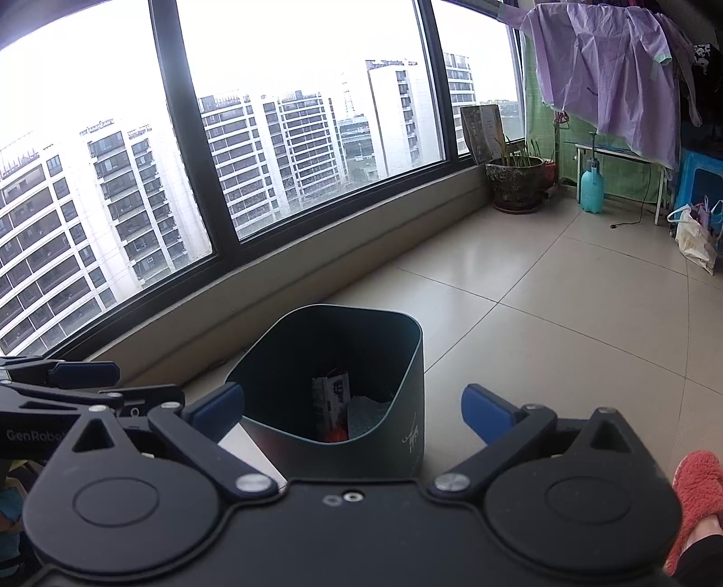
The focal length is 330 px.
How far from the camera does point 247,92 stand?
0.773 metres

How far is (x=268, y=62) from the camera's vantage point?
771mm

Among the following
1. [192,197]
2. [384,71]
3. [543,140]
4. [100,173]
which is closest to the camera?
[100,173]

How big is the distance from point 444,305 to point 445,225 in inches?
22.38

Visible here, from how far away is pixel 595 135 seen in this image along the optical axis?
3.692 feet

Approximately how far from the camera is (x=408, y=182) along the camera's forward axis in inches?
48.07

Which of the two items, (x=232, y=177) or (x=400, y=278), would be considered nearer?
(x=232, y=177)

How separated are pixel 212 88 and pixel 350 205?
0.582m

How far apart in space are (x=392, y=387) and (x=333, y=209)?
2.296 ft

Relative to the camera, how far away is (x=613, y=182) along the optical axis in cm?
131.9

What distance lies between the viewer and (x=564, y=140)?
4.437 ft

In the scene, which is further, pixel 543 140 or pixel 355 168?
pixel 543 140

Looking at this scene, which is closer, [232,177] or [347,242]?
[232,177]

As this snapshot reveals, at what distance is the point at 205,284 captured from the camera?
33.56 inches

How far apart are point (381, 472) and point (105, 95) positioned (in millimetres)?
965

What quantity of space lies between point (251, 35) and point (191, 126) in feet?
1.126

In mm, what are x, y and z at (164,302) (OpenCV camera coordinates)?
(-497, -18, 788)

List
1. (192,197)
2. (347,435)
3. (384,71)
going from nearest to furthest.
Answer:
(347,435), (192,197), (384,71)

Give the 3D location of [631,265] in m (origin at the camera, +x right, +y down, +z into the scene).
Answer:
(0.957, -0.154, 0.883)

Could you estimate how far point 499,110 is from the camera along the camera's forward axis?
4.951 feet

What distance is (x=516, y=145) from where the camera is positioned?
162.4 cm

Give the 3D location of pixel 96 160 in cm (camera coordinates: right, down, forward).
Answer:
(-63.0, -36.2, 58.3)

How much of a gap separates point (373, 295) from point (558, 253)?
0.672 m
